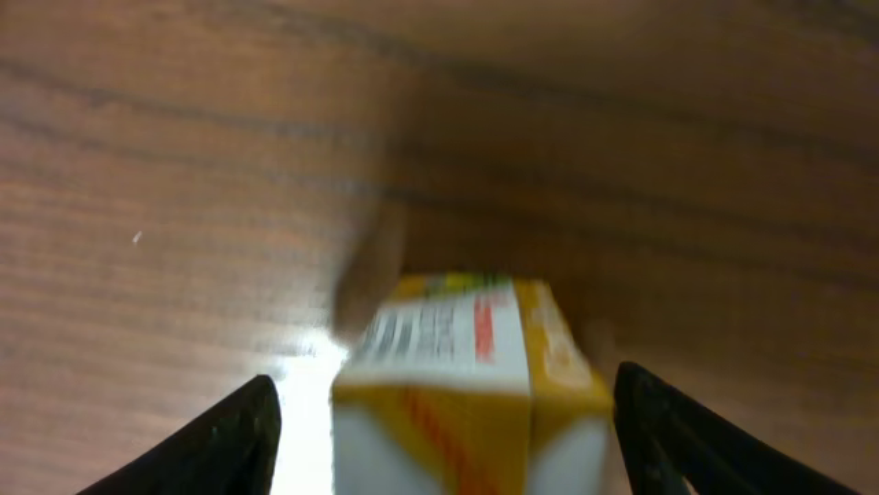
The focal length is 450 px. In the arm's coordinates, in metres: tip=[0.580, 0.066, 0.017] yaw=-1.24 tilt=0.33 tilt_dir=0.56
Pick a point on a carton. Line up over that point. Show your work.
Carton: at (474, 406)
Spot straight below the gripper: (441, 372)
Gap right in the picture ≈ 0.008 m
Gap up in the picture ≈ 0.017 m (measured parallel to the ground, though from here the point appears below the landing spot)
Picture right, in the arm's axes = (cos(yaw), sin(yaw)) = (cos(-1.24), sin(-1.24)) = (0.325, -0.946)
Picture up, in the arm's axes = (-sin(yaw), cos(yaw)) = (0.946, 0.325)
Move = gap right × picture right + gap up × picture up = 0.008 × (0.325, -0.946) + 0.017 × (0.946, 0.325) = (0.019, -0.002) m
Goal = tip + move = (0.580, 0.066) + (0.019, -0.002) = (0.599, 0.064) m
Length of the move = √(0.019² + (-0.002)²) = 0.019 m
Lined up already (within 0.02 m)? 0.019 < 0.02, so yes
